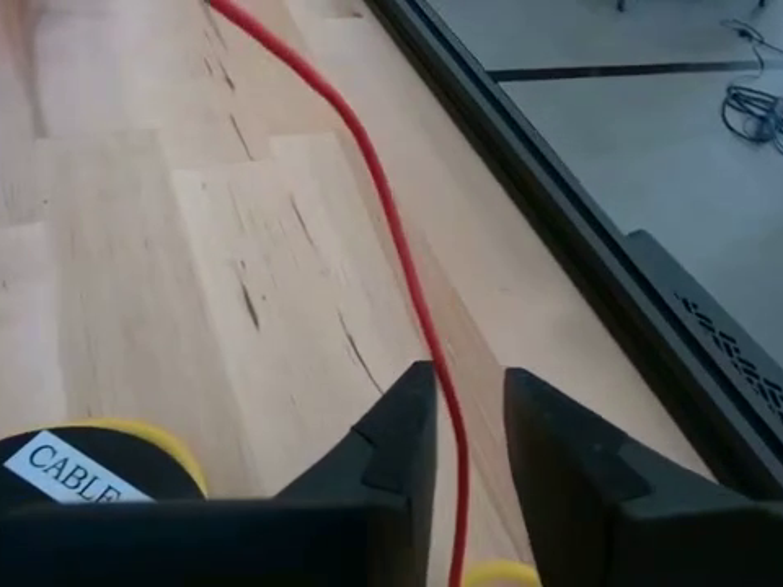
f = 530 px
**What move in the plane perpendicular to the gripper's axis makes the tool tip face the spool @ [53, 473] head-on? Use m. Reply in plain English.**
The sideways and vertical offset from the gripper's axis to the spool @ [53, 473] is 0.085 meters left and 0.015 meters down.

**Can you confirm the jaws are lined up with the black frame rail @ [583, 245] to within 0.04 meters?**
No.

**What depth does the camera see the spool @ [53, 473] at? Use m. Reply in plain English.**
From the viewpoint of this photo, the spool @ [53, 473] is 0.106 meters away.

